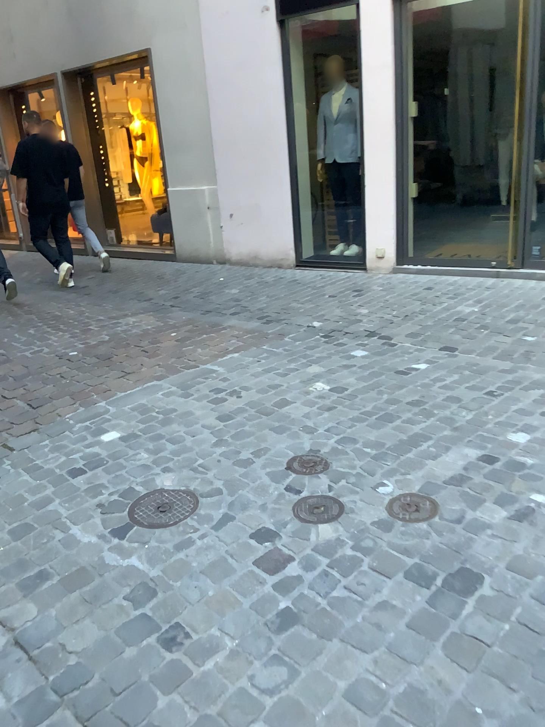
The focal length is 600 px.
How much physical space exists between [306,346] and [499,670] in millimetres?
2577

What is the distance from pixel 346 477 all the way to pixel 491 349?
5.67 feet

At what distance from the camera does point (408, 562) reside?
5.95ft

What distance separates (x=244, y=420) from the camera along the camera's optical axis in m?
2.86

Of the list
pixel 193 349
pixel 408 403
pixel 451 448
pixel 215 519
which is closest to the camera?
pixel 215 519

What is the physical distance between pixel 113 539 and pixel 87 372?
182cm

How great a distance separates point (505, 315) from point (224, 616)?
3.28 metres

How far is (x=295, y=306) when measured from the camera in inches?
193

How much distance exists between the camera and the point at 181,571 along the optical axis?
187 cm

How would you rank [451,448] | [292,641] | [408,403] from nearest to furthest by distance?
[292,641] → [451,448] → [408,403]

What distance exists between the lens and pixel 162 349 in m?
4.00

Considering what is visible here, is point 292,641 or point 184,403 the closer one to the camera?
point 292,641

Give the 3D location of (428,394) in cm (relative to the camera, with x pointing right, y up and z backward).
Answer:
(78, -19, -299)

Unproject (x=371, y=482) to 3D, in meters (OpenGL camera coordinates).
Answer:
(0.37, -0.47, -2.25)

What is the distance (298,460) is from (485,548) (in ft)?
2.73

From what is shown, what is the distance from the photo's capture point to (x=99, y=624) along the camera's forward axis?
5.57ft

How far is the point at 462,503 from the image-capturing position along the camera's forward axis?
2.08 m

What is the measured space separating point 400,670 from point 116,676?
0.71 metres

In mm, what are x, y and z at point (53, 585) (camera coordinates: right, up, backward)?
(-671, -709, -1869)

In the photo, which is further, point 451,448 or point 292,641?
point 451,448

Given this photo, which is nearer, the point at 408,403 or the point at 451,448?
the point at 451,448

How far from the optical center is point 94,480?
8.00 feet

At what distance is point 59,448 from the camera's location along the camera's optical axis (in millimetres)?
2730
